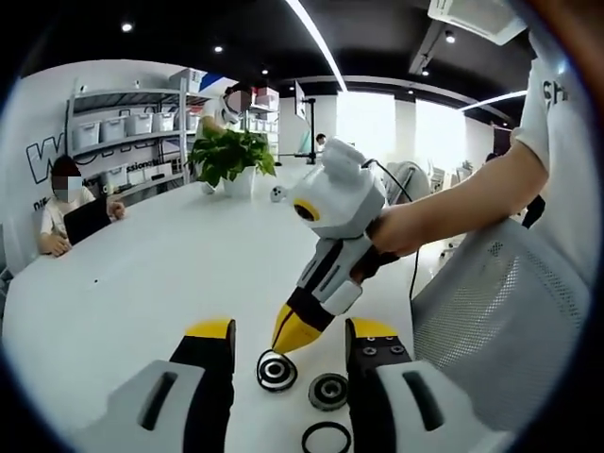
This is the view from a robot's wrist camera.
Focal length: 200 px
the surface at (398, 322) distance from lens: 0.236 meters.
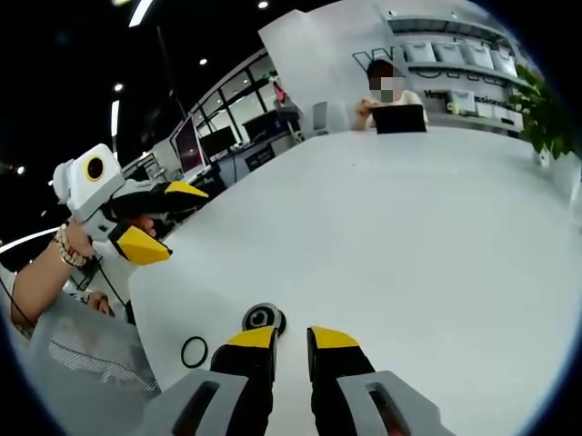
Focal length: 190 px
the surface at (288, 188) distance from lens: 0.483 meters.
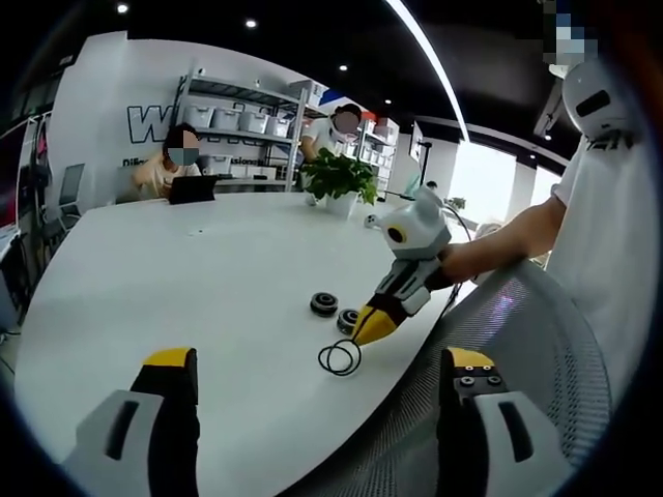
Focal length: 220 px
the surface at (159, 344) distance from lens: 0.194 meters.
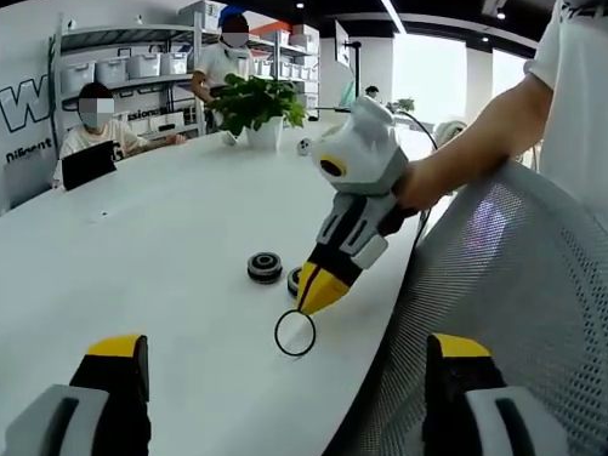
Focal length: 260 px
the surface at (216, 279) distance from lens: 0.303 meters.
